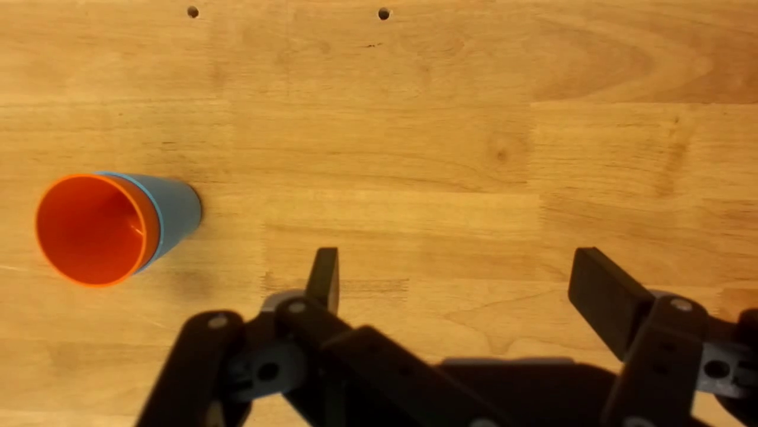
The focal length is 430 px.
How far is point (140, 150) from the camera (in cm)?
38.7
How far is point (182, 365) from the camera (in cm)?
9.1
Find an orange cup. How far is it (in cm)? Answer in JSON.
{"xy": [98, 229], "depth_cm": 34.8}
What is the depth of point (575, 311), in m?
0.38
